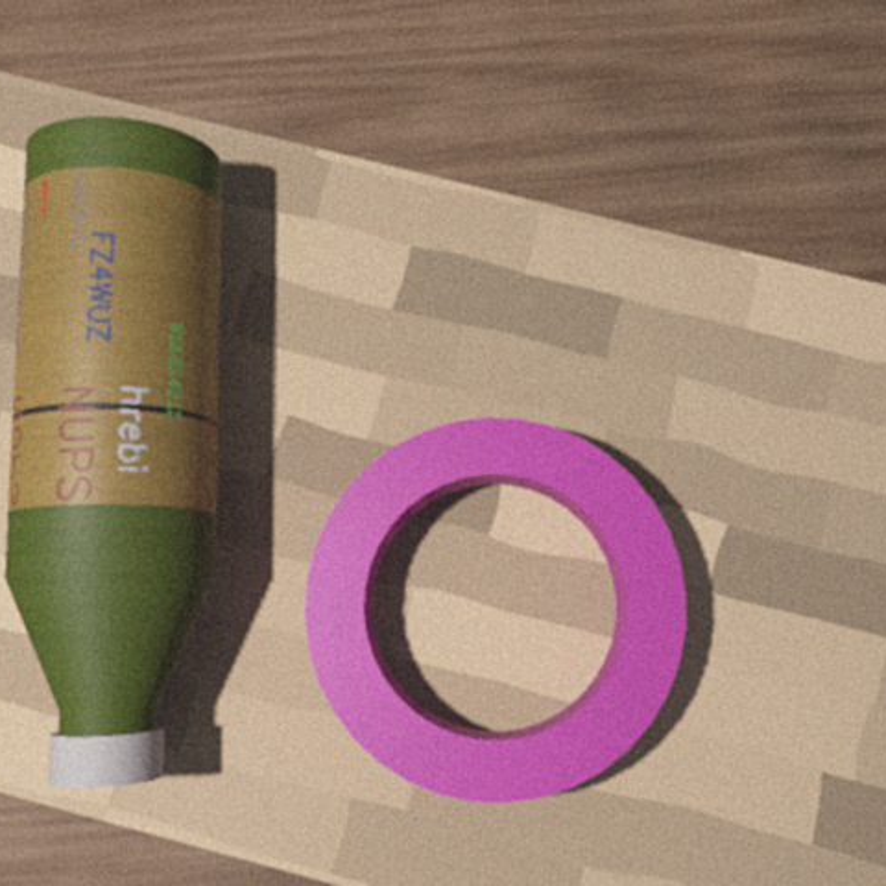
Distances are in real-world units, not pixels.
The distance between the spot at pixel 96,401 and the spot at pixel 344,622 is 9.2 cm.
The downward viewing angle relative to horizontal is 80°.
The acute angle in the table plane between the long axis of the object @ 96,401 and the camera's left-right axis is 89°.
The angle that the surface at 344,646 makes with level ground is 0°.
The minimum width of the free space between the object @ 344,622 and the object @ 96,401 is 2.7 cm.
